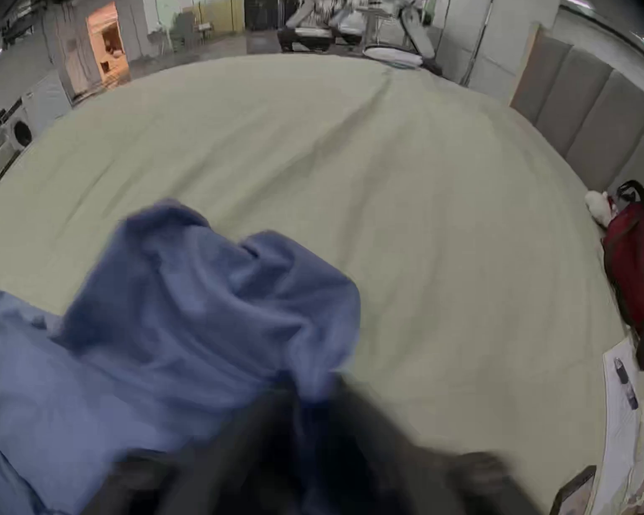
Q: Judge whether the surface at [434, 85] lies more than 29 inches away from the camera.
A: No.
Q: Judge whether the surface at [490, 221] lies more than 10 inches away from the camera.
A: No.
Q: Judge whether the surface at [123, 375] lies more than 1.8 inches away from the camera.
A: Yes.
